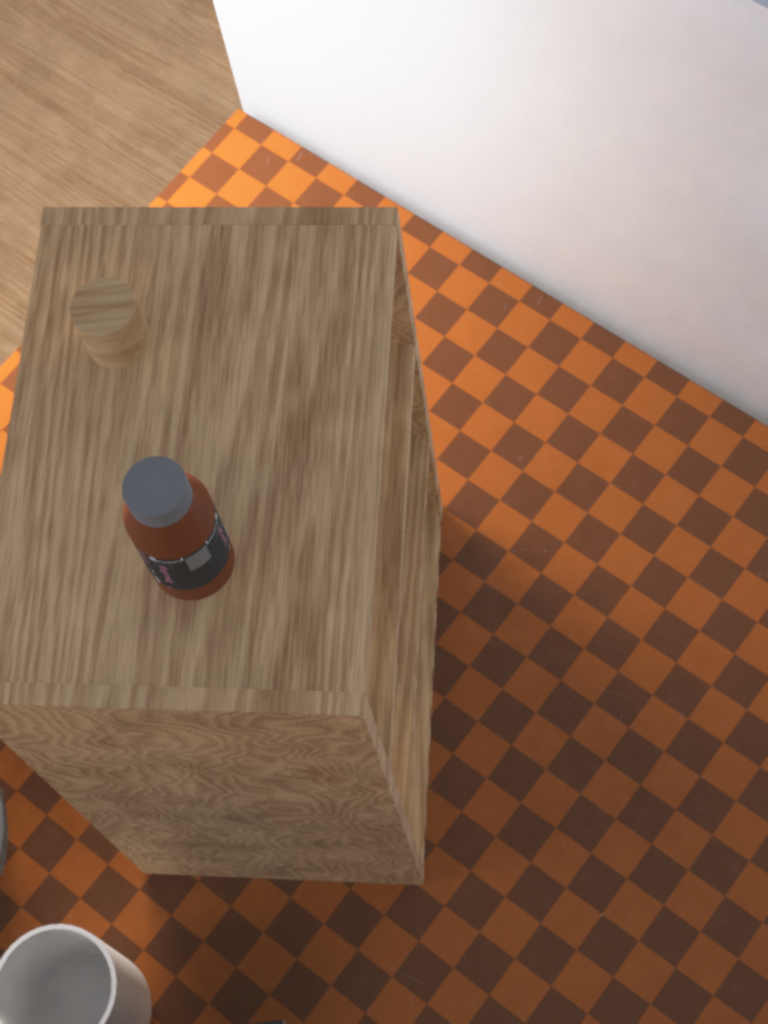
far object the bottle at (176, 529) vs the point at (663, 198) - the point at (663, 198)
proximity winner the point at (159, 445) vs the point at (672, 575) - the point at (159, 445)
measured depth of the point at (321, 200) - 142 cm
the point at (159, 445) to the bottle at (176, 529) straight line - 11 cm
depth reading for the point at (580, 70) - 111 cm
